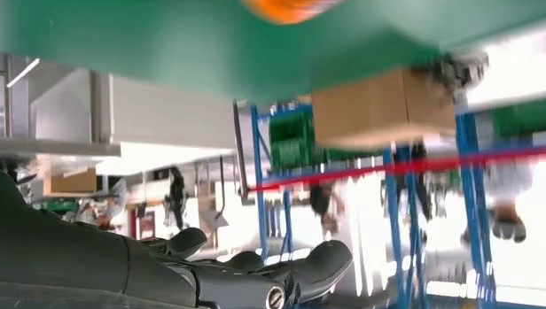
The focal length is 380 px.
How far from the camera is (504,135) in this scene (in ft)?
6.505

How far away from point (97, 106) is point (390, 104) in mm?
1017

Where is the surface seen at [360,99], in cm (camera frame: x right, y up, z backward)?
(15.9, 10.1, -72.2)

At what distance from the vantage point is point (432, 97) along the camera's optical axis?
72.4cm

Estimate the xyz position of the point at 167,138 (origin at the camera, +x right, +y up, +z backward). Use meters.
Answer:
(-0.386, 0.058, -1.375)

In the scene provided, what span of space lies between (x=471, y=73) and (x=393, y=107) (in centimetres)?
15.1

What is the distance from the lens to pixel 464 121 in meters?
2.097

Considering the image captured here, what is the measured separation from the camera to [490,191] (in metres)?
2.336

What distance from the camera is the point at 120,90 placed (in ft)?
4.164

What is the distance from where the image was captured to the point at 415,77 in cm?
69.3

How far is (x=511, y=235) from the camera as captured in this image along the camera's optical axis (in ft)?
7.708

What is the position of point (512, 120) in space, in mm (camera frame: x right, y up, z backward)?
(1158, 162, -1931)

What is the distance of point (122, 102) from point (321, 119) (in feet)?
2.584

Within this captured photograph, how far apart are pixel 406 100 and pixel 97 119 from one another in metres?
1.040

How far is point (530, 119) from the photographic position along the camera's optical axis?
1.888 meters

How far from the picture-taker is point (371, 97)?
70.8 cm
